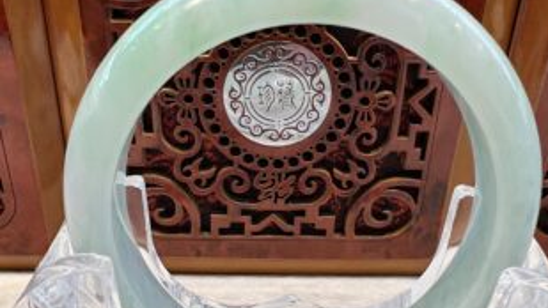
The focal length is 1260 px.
In camera coordinates, the spot at pixel x=252, y=61 has a depth of 25.1 centimeters.
From the viewpoint of this photo, the green jade bangle at x=277, y=7 is 18.3 centimeters away.
From the viewpoint of this photo, the spot at pixel x=206, y=163 is 26.8 centimeters away.
Relative to the camera, the spot at pixel x=309, y=82 sits at a depth of 25.5 centimeters.
Straight-line distance, the spot at pixel x=206, y=163 to the green jade bangle at x=277, y=7: 8.8 centimeters.
Measured from the camera, the spot at pixel x=424, y=153 is 26.7 centimeters away.
